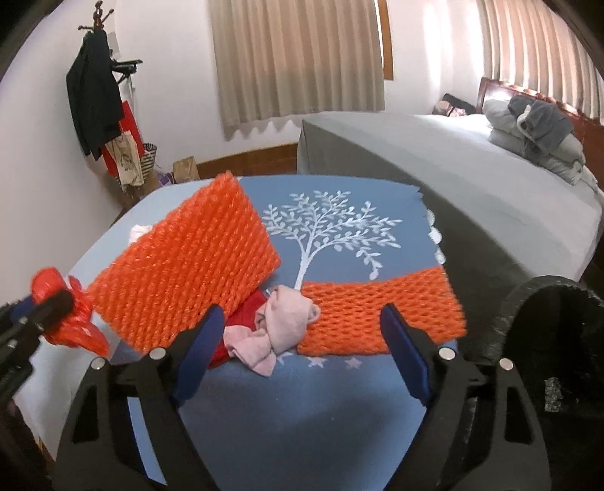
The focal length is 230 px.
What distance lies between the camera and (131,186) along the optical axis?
113.6 cm

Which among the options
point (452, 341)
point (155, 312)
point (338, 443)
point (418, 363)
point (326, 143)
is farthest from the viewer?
point (326, 143)

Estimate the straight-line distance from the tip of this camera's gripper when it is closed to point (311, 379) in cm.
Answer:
6.1

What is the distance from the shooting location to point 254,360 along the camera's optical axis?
5.63 inches

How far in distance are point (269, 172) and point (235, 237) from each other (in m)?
1.968

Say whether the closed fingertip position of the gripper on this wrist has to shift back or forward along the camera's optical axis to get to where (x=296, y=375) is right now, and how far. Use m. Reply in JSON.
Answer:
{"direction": "forward", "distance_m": 0.021}

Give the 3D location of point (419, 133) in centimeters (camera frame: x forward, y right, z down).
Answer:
(93.8, 56.9, -56.7)

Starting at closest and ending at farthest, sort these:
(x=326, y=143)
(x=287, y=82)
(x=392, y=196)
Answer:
(x=392, y=196), (x=326, y=143), (x=287, y=82)

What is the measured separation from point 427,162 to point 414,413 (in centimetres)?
68.1

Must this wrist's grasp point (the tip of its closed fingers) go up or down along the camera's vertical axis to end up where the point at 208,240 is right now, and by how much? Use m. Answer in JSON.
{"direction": "up", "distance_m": 0.042}

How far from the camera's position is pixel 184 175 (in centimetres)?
179.2

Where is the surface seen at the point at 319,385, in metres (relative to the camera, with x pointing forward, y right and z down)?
(0.142, 0.011, 0.097)

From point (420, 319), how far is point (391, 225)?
15.5 cm

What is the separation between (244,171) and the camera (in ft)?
6.700

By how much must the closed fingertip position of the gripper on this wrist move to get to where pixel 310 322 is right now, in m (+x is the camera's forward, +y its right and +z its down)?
(0.024, 0.003, 0.015)

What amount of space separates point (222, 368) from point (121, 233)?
366 mm

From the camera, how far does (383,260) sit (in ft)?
0.767

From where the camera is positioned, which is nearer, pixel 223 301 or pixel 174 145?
pixel 223 301

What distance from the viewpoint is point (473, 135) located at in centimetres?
108.8

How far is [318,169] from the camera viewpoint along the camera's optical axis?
4.612 feet

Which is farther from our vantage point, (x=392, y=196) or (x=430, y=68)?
(x=430, y=68)

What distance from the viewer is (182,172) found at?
1781 millimetres

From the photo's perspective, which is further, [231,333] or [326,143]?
[326,143]

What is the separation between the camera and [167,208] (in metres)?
0.391

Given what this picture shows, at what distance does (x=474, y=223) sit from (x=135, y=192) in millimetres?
1685

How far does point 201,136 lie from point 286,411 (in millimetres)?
2168

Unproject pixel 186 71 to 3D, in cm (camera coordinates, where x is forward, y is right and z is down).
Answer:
(133.4, -99.2, -148.6)
